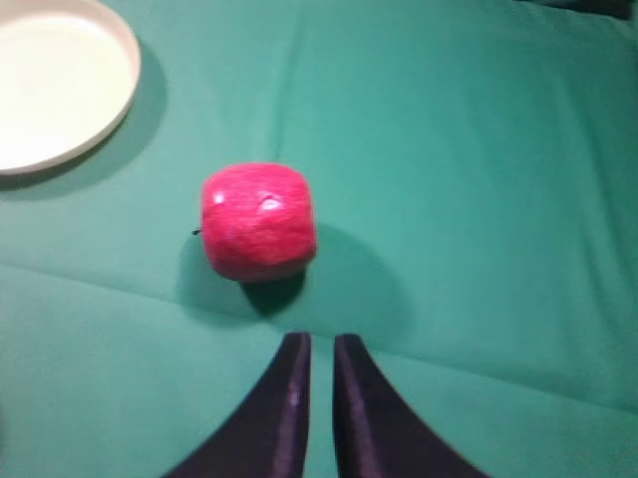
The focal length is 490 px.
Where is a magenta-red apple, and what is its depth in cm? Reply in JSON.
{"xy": [257, 221], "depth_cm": 27.7}
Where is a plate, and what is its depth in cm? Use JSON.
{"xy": [70, 54], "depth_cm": 42.3}
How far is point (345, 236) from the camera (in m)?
0.359
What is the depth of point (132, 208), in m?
0.363
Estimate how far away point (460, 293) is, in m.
0.342
